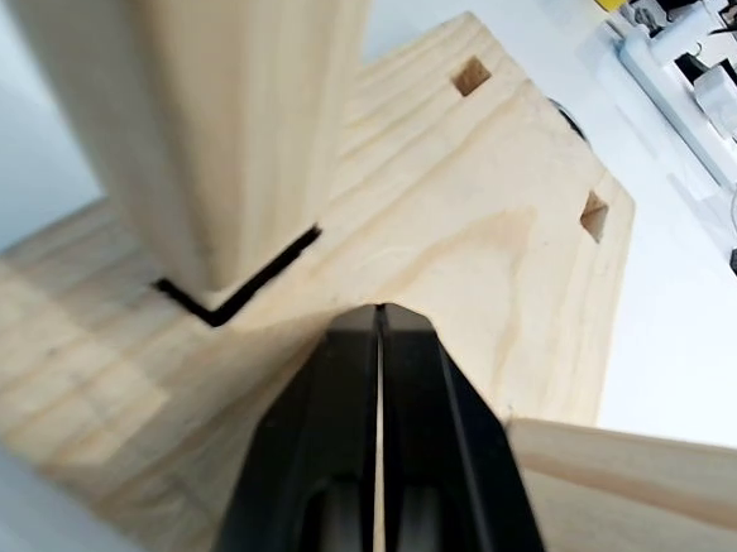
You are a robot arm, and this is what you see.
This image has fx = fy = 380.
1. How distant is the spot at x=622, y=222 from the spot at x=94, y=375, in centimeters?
21.5 cm
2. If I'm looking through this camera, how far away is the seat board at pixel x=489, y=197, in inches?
5.7 in
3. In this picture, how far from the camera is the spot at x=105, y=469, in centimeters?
6.6 cm
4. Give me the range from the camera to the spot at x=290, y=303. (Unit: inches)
3.8 in
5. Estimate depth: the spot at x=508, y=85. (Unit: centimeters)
18.3 cm
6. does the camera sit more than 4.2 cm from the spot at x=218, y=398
Yep
